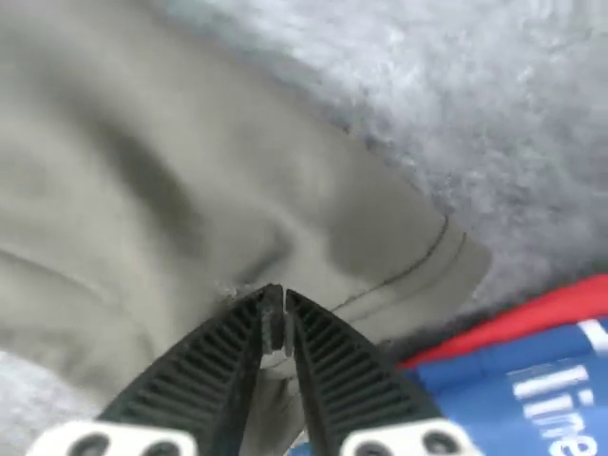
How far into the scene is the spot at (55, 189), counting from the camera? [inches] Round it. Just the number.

5

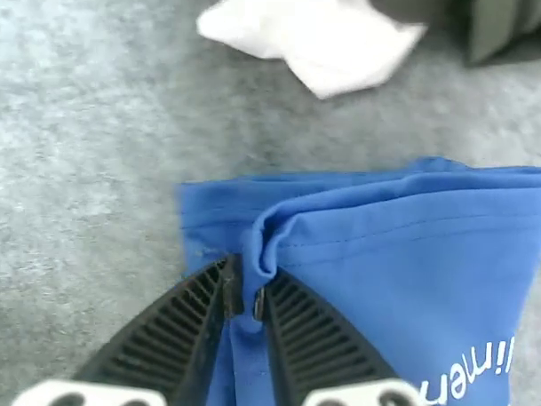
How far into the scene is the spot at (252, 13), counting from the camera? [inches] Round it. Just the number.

6

